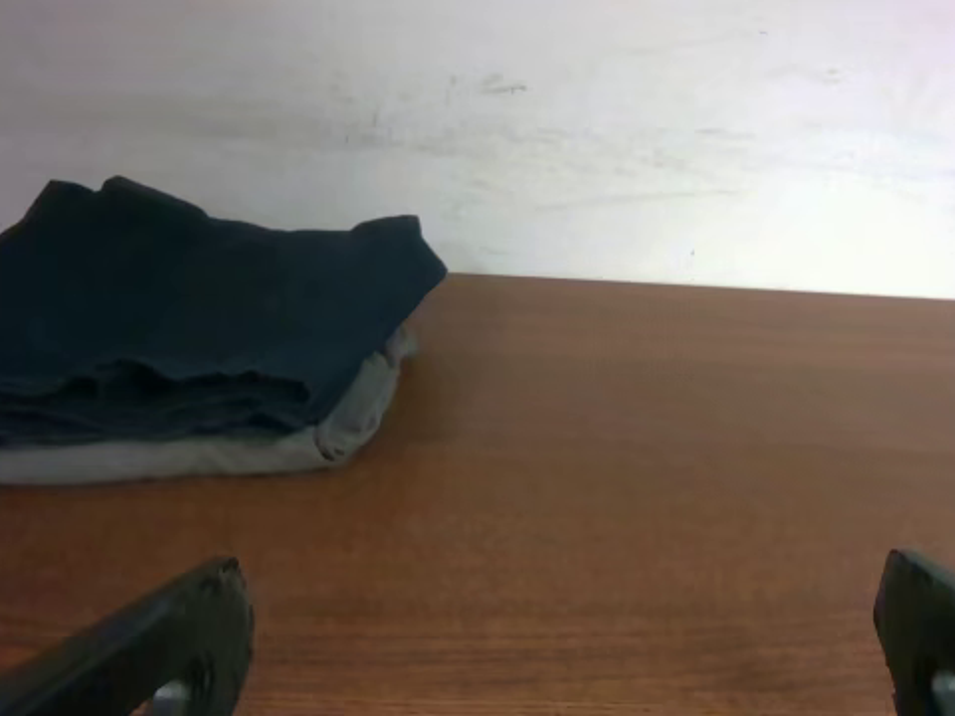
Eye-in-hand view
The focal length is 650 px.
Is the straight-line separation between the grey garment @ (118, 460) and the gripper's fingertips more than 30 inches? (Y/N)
N

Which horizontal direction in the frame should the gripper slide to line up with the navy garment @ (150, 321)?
left

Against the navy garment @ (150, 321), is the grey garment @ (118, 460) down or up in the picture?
down

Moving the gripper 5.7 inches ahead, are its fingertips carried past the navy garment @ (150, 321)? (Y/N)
N

